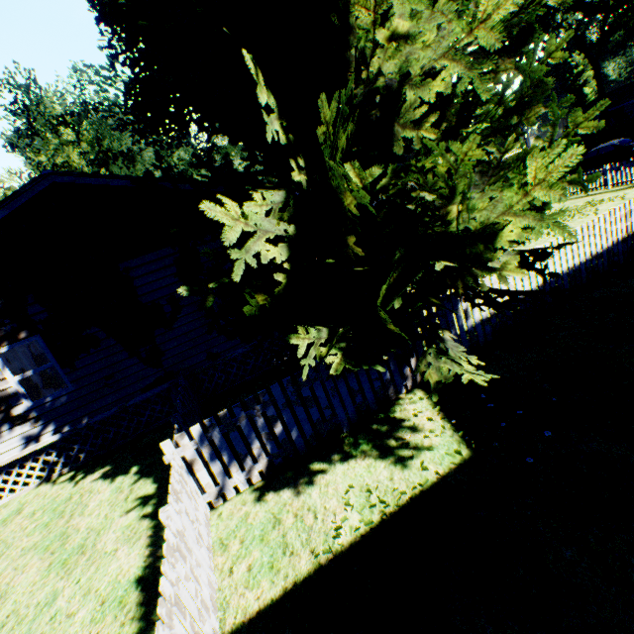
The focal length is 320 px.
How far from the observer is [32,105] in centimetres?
4603

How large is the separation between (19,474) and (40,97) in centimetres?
5889

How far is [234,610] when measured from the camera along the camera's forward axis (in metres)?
3.62

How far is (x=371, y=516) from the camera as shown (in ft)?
13.5

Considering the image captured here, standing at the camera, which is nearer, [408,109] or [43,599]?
[408,109]

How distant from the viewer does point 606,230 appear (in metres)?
7.98

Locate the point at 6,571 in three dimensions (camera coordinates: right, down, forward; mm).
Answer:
(-5472, 4477, 5586)

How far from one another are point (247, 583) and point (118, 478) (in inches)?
194

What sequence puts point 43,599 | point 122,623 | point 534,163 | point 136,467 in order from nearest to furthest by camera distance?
point 534,163 < point 122,623 < point 43,599 < point 136,467

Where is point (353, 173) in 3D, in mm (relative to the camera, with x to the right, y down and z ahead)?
(419, -1657, 3670)

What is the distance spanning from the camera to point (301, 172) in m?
4.43

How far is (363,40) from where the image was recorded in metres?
3.60

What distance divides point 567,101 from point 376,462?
6005 mm

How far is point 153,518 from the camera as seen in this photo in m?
5.53

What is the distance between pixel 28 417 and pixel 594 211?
2152 cm

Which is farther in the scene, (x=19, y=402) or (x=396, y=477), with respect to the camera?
(x=19, y=402)

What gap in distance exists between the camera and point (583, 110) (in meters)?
46.3

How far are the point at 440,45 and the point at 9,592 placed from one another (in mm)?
9871

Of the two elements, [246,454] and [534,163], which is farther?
[246,454]

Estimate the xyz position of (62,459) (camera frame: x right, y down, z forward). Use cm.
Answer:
(-668, 373, 833)

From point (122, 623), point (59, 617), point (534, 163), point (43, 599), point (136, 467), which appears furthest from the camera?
point (136, 467)

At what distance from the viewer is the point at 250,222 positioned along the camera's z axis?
3752 mm

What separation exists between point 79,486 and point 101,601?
13.3 feet
